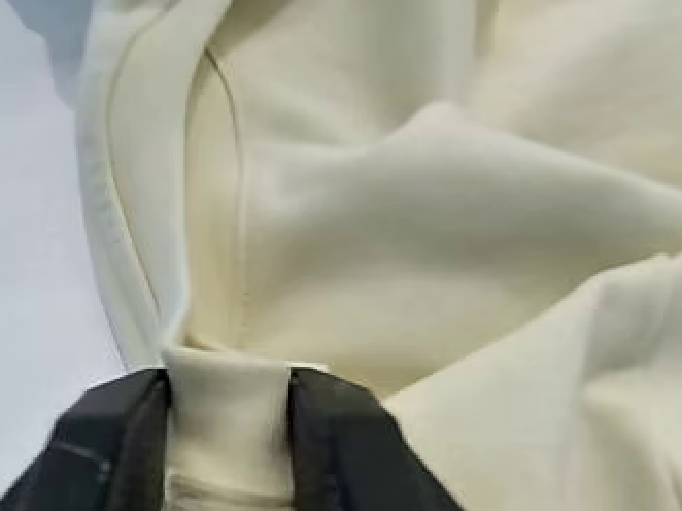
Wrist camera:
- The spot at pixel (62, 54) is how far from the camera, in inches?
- 7.0 in
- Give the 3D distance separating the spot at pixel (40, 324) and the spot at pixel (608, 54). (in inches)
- 5.4 in
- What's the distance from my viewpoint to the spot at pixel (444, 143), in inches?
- 4.9 in
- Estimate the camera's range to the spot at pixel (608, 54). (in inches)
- 6.1 in
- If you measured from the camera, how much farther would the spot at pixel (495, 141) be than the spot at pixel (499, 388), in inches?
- 0.9 in
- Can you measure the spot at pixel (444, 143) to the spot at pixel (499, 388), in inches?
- 1.9 in
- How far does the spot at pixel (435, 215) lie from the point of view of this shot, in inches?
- 4.8 in
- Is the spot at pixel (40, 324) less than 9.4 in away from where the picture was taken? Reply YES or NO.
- YES
